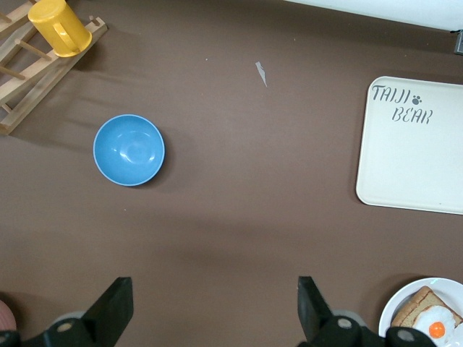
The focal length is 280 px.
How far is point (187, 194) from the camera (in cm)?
57.7
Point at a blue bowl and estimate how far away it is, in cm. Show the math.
Location: (129, 151)
Edge pixels: (93, 150), (164, 150)
Size in the image = 164 − 93 = 71 px
Physical size ≈ 13.1 cm
Distance = focal length × physical size / size in the image = 280 × 13.1 / 71 = 51.7 cm
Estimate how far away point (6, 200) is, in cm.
57.5
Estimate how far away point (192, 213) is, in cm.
57.8
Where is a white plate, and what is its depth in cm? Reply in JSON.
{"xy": [447, 289], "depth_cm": 56.0}
